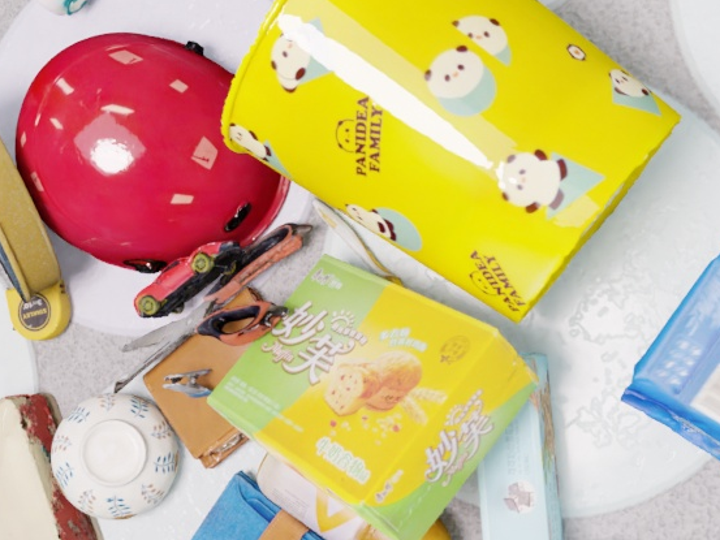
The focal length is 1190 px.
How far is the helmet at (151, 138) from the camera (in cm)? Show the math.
Opposite edges: (24, 183), (288, 183)
Actual size ≈ 22.4 cm
Apparent size = 288 − 24 = 264 px
Distance from the camera = focal length × actual size / apparent size = 1190 × 22.4 / 264 = 101.0 cm
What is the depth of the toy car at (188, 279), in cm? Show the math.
Opposite edges: (138, 314), (237, 243)
Actual size ≈ 10.3 cm
Apparent size = √((237 − 138)² + (314 − 243)²) = 122 px
Distance from the camera = focal length × actual size / apparent size = 1190 × 10.3 / 122 = 100.5 cm
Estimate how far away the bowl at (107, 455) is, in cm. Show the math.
Opposite edges: (50, 455), (180, 455)
Actual size ≈ 11.3 cm
Apparent size = 180 − 50 = 130 px
Distance from the camera = focal length × actual size / apparent size = 1190 × 11.3 / 130 = 103.4 cm
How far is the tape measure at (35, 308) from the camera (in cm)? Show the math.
Opposite edges: (8, 310), (72, 310)
Actual size ≈ 5.9 cm
Apparent size = 72 − 8 = 64 px
Distance from the camera = focal length × actual size / apparent size = 1190 × 5.9 / 64 = 109.7 cm
